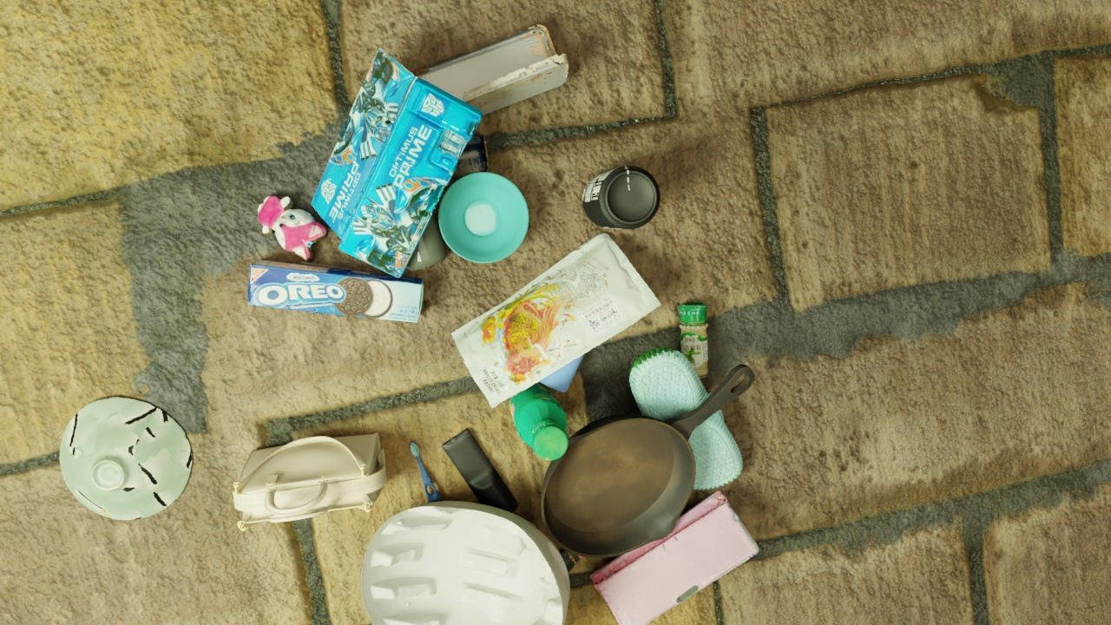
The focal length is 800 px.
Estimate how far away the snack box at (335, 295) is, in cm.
107.8
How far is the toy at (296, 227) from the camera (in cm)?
106.1
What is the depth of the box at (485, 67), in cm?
106.4
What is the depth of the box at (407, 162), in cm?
100.2
